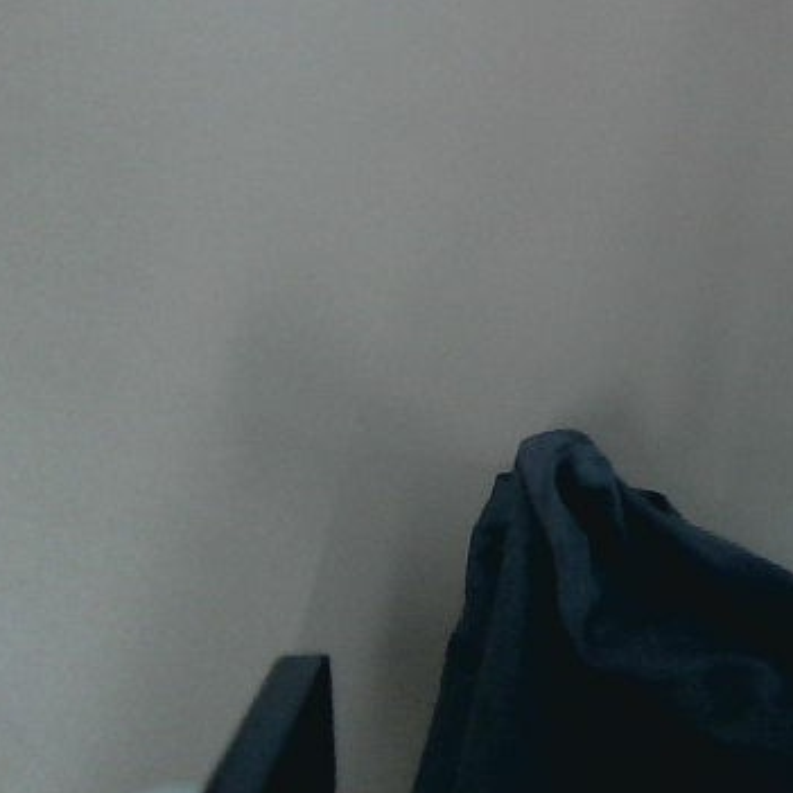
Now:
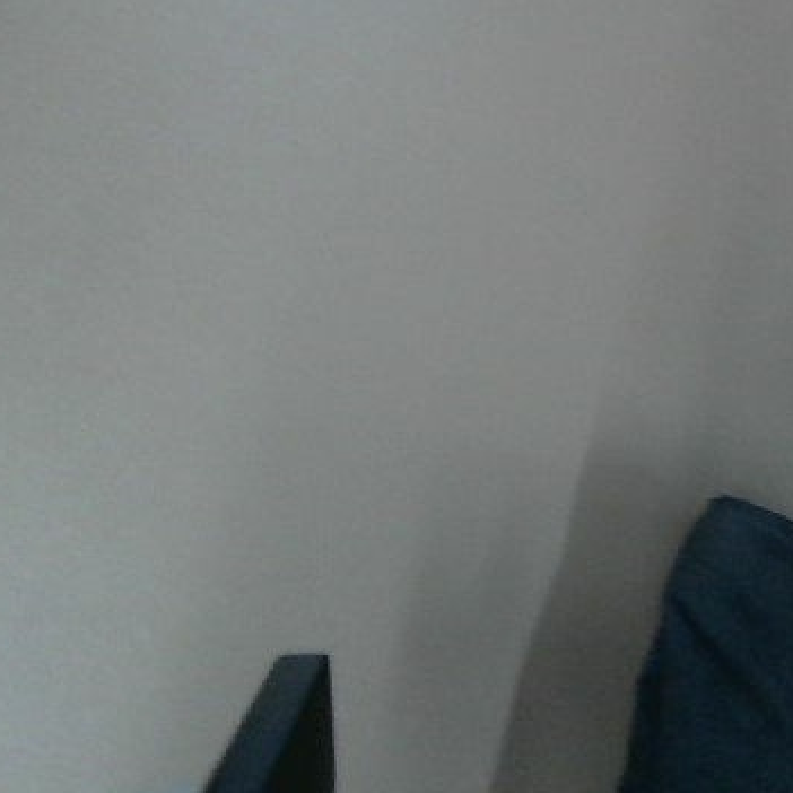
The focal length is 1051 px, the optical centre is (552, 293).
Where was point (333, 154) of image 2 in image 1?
[278, 77]
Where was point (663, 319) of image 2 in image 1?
[621, 250]
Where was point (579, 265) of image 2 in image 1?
[534, 194]
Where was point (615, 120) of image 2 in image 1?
[573, 48]
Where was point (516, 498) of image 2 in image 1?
[465, 427]
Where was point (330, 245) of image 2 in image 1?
[274, 169]
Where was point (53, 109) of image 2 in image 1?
out of view
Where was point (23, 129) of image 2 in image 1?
out of view
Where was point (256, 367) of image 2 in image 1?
[194, 291]
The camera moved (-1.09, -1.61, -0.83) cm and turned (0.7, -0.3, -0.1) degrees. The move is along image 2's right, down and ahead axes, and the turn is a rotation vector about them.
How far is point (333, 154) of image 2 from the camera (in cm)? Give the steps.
Same point in image 1: (278, 77)
Lens distortion: small
With the camera's turn undone = (278, 77) rotated by (-0.7, 0.3, 0.1) degrees = (285, 90)
Disparity in y = 90 - 154 = -64 px
Pixels from centre = 90 - 293 = -203 px
Depth = (focal length * move down - pixels from centre * move ahead) / disparity = (1051 * (-1.61) - (-203) * (-0.83)) / (-64) = (-1692.11 - 168.49) / (-64) = -1860.6 / (-64) = 29.1 cm
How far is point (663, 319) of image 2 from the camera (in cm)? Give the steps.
Same point in image 1: (621, 250)
Lens distortion: small
With the camera's turn undone = (621, 250) rotated by (-0.7, 0.3, 0.1) degrees = (627, 263)
Disparity in y = 263 - 319 = -56 px
Pixels from centre = 263 - 293 = -30 px
Depth = (focal length * move down - pixels from centre * move ahead) / disparity = (1051 * (-1.61) - (-30) * (-0.83)) / (-56) = (-1692.11 - 24.9) / (-56) = -1717.01 / (-56) = 30.7 cm
